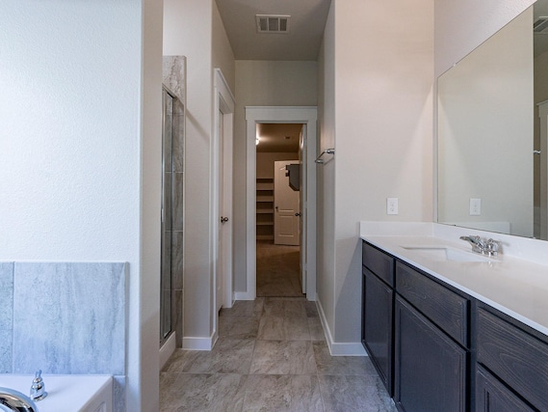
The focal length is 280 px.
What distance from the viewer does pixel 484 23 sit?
1.50 metres

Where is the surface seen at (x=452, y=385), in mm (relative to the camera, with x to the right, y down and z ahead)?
(590, 592, 920)

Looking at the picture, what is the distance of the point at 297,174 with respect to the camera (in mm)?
5230

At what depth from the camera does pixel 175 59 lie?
2147mm

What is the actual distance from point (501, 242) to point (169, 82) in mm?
2319

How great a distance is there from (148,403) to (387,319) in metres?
1.16

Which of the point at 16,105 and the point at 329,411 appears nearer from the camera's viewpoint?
the point at 16,105

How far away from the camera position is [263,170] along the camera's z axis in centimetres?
788

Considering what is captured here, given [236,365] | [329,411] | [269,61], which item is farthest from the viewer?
[269,61]

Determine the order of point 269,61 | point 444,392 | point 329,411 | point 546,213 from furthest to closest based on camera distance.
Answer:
point 269,61, point 329,411, point 546,213, point 444,392

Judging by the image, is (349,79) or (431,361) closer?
(431,361)

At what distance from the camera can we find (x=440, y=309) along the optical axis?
1.00m

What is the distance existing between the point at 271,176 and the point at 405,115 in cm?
604

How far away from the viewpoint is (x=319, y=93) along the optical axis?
302 centimetres

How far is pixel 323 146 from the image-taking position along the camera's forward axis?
270 centimetres

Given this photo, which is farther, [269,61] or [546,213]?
[269,61]

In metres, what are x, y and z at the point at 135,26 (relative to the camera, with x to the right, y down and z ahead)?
(-0.48, -0.63, 1.02)

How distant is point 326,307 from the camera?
2432 mm

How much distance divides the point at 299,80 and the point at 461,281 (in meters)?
2.89

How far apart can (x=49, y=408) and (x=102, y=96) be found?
988 millimetres

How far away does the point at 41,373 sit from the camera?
1005 mm

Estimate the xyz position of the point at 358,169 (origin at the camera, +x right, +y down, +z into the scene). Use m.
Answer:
(0.61, -0.26, 2.00)

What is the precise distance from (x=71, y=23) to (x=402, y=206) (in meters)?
1.99
